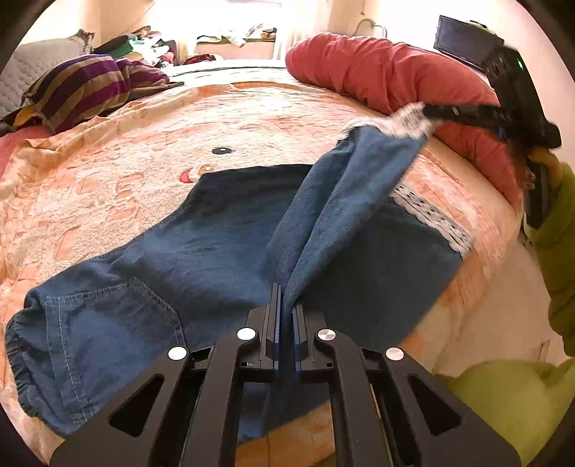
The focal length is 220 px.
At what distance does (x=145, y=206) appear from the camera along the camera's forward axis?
0.737 feet

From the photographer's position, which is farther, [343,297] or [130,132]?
[130,132]

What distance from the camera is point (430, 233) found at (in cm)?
21.8

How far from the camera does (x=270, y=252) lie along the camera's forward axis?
168 mm

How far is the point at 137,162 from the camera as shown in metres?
0.28

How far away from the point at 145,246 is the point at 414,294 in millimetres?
239

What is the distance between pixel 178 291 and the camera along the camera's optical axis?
0.14 metres

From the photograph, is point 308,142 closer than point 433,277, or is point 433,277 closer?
point 433,277

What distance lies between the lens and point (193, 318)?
132 mm

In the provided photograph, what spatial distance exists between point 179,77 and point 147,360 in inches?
45.75

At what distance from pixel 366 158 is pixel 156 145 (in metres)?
0.35

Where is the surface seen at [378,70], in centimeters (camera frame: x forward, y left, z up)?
(49.6, -28.8, 51.9)

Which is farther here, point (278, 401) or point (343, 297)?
point (343, 297)

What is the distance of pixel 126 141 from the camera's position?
1.084 ft

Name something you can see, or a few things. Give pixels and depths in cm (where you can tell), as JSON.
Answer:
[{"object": "peach blanket", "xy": [126, 151], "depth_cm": 30.7}, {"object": "green sleeve", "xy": [561, 234]}, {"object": "striped cushion", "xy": [90, 83]}, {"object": "red bolster", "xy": [395, 72], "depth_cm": 46.7}]

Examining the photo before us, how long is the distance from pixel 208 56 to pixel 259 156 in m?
2.40

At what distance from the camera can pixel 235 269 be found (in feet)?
0.53

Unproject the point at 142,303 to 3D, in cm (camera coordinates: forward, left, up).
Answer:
(13.4, 10.6, -4.9)
